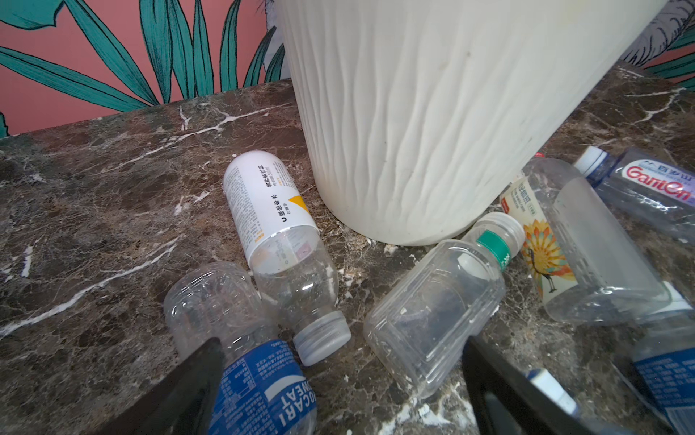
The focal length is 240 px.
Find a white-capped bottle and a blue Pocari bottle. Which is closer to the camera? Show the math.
White-capped bottle: at (290, 263), depth ≈ 19.0 cm
Blue Pocari bottle: at (266, 397), depth ≈ 13.7 cm
Comparison: 13.7 < 19.0
Answer: blue Pocari bottle
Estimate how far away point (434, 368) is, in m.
0.149
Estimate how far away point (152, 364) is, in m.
0.201
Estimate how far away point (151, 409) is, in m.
0.062
